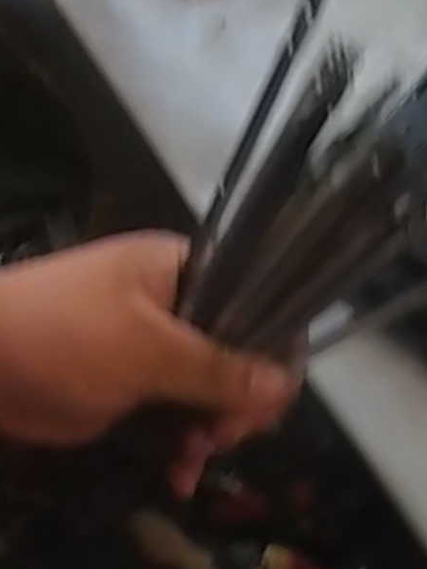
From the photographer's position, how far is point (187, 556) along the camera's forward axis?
30.8cm

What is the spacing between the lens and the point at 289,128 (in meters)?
0.23

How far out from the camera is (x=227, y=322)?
10.09 inches

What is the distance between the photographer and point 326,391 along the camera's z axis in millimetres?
399

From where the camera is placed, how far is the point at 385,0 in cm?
50.2

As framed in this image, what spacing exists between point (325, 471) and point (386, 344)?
0.08m

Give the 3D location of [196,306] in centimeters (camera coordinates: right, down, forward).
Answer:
(-0.6, 0.8, 25.4)

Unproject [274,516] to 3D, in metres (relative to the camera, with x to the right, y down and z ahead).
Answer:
(0.031, 0.120, 0.376)

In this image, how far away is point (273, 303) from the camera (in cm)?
25.1

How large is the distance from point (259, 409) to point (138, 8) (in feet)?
1.08

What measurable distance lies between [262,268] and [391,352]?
17.2 cm

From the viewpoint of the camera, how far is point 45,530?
0.890 ft

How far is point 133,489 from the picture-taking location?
1.044 ft

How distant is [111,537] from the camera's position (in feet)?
0.95

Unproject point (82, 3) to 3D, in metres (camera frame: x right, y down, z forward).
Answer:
(-0.092, -0.194, 0.520)
